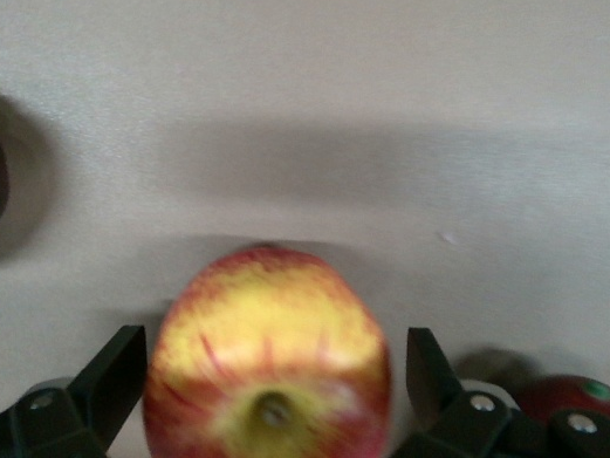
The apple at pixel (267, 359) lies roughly 6 centimetres from the fingertips.
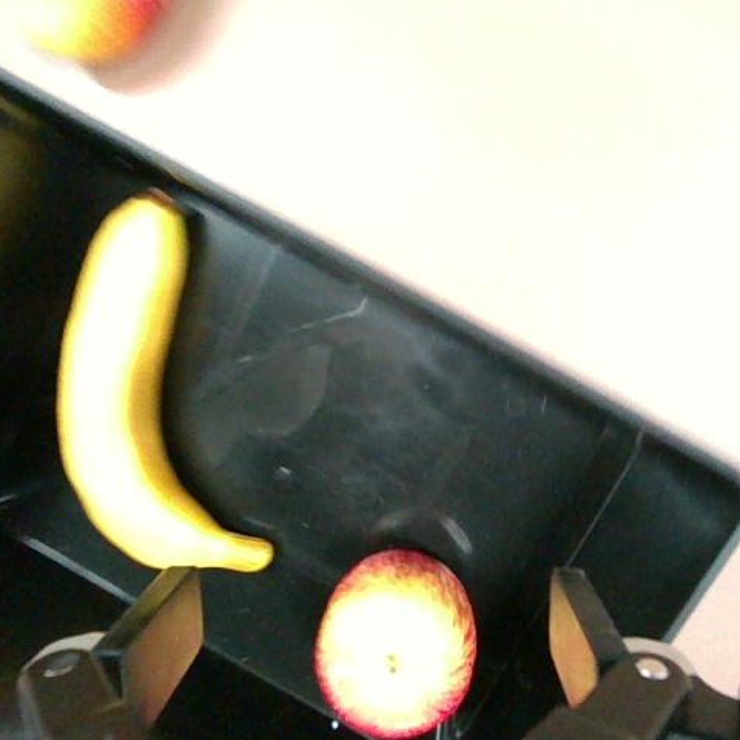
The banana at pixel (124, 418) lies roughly 18 centimetres from the fingertips.
